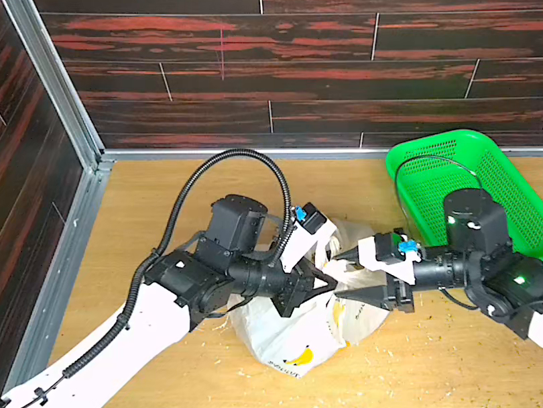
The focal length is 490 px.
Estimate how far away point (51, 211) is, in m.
1.09
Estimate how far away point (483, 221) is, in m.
0.55
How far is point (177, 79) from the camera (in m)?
1.09
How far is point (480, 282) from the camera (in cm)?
57.3
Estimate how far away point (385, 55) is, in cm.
102.8
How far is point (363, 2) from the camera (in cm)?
93.6
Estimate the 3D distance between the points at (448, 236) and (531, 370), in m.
0.46
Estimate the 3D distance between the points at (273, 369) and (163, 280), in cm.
31.7
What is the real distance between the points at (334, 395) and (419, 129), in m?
0.66
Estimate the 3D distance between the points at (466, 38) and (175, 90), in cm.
63.8
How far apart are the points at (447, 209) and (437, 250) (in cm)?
7.2
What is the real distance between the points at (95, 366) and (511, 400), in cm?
71.0
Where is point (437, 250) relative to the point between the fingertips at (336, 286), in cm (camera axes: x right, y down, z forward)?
12.2, -6.4, -10.2
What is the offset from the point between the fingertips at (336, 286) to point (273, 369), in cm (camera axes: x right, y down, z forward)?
-9.7, 14.1, 5.4
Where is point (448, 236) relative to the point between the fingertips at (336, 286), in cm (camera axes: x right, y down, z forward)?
12.9, -8.3, -12.8
